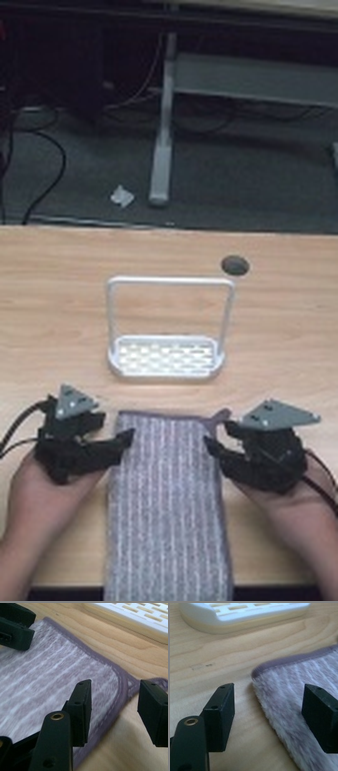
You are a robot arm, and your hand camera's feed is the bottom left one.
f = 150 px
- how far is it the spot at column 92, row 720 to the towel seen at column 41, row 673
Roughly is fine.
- Approx. 70 millimeters
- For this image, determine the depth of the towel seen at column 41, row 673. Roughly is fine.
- Approx. 154 millimeters
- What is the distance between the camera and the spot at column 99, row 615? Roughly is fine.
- Approx. 201 millimeters
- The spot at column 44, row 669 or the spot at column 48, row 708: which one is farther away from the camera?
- The spot at column 44, row 669
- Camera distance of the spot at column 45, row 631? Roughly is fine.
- Approx. 186 millimeters
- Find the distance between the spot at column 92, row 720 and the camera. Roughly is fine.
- Approx. 121 millimeters
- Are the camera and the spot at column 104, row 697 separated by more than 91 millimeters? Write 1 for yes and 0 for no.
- 1
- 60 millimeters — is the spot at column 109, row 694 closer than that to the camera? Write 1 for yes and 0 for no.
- 0
